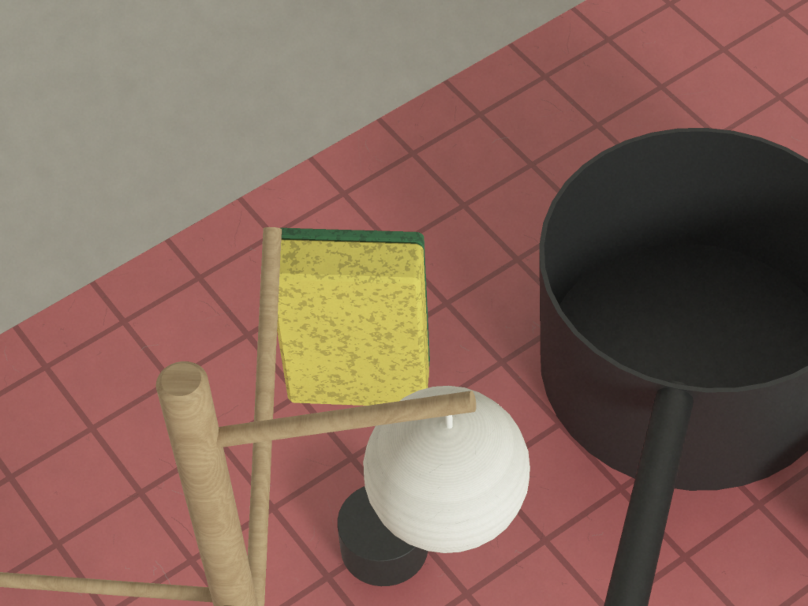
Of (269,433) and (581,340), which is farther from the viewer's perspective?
(581,340)

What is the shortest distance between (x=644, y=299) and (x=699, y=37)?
0.249m

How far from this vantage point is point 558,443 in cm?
117.8

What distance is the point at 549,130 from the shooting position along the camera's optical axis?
4.369 feet

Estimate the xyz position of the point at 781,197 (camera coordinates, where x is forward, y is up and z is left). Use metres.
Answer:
(1.194, 0.067, -0.242)

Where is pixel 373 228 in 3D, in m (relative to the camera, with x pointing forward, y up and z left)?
(1.285, 0.051, 0.021)

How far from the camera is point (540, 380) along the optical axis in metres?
1.206

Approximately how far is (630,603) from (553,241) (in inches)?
11.37

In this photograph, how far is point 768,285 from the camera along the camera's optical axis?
1239 millimetres

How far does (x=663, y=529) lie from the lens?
3.268 feet

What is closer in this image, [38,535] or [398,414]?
[398,414]

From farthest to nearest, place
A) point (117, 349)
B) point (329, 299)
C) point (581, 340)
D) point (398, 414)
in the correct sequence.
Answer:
point (117, 349), point (581, 340), point (329, 299), point (398, 414)

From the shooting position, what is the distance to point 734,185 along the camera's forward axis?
120.8 cm

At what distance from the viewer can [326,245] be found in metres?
0.830

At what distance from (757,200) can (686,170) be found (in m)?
0.051

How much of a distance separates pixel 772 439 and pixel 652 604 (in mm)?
122

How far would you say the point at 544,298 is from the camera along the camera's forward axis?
3.687ft
